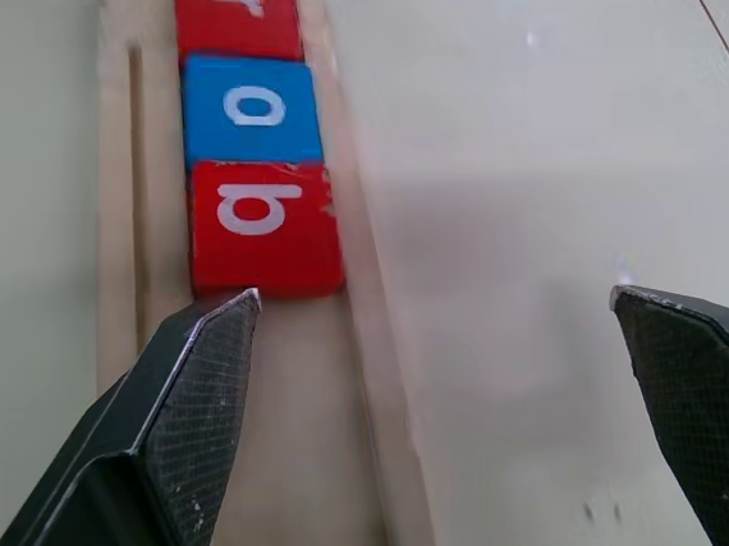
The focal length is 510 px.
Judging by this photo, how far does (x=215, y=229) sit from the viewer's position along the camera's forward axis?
104 millimetres

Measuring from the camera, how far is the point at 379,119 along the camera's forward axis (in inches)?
5.46

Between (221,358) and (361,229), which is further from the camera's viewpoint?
(361,229)

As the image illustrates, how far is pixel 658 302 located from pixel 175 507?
82 millimetres

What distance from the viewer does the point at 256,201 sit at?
0.358 feet

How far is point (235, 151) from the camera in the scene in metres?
0.113

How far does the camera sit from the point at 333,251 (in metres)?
0.110

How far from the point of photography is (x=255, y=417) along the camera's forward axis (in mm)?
100

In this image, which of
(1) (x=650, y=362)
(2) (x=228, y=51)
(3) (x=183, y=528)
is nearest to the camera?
(3) (x=183, y=528)

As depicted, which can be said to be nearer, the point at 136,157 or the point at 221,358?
the point at 221,358

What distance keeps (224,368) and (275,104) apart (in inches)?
2.75

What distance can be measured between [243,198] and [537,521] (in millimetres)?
94

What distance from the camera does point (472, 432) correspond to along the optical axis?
0.364ft

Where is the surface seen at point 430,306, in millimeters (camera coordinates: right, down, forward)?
(16, 8, 120)

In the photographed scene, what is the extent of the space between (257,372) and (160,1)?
102mm

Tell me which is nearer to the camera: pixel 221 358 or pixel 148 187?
pixel 221 358

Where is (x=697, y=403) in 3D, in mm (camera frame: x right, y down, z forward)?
(50, 20, 75)

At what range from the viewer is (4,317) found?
0.097m

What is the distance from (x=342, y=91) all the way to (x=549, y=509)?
0.115 metres

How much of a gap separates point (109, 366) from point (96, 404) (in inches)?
1.49

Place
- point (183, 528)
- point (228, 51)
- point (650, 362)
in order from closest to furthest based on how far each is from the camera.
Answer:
point (183, 528) < point (650, 362) < point (228, 51)

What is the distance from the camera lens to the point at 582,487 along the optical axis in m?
0.111

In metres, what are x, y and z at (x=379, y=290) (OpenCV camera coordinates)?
(0.003, 0.004, 0.117)
